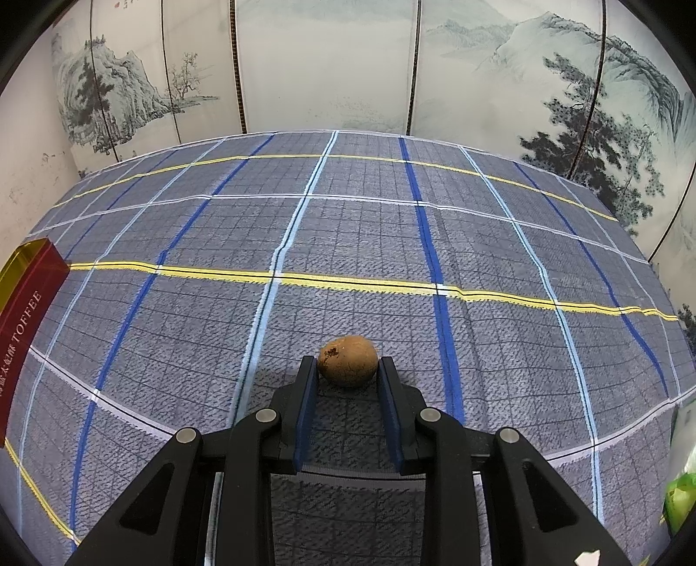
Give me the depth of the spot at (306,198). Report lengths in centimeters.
~23.5 centimeters
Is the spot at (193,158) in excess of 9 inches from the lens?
yep
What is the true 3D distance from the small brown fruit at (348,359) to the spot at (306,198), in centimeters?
~17.5 centimeters
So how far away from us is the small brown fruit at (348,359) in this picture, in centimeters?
~10.9 centimeters
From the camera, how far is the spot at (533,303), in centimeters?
~15.8 centimeters
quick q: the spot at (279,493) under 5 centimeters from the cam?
nope
